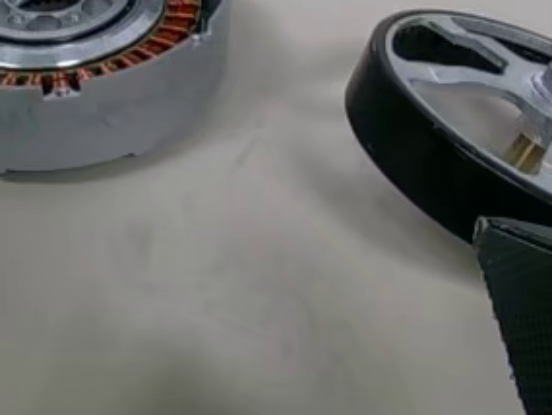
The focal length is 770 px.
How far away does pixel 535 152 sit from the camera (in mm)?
163

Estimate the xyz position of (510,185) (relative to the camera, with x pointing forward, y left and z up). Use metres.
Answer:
(0.143, -0.040, 0.004)

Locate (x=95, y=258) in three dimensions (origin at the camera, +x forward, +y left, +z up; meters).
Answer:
(0.161, 0.038, -0.011)

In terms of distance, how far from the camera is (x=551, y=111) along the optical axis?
0.546 feet

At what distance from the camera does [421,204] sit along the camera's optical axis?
149mm

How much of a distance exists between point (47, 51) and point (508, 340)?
0.116 metres

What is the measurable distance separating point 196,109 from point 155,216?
0.103 feet

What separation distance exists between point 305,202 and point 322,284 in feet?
0.076

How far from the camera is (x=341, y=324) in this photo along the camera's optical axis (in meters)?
0.156

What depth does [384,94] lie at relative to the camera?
15.3cm

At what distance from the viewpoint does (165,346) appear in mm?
147

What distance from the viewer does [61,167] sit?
168mm

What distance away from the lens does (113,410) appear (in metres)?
0.136

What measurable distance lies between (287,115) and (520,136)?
0.056 metres

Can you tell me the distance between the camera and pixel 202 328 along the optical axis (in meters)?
0.151

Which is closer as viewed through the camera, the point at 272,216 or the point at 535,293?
the point at 535,293

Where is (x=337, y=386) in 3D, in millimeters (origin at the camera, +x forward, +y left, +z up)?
(146, -11, -33)

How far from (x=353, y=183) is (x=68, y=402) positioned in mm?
84

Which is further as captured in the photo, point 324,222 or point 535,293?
point 324,222
